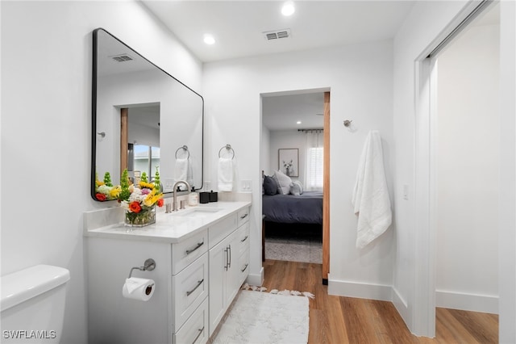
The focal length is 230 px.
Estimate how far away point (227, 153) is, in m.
2.617
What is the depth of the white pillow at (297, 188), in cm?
484.4
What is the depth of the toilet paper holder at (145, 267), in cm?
121.0
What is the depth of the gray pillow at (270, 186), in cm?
450.0
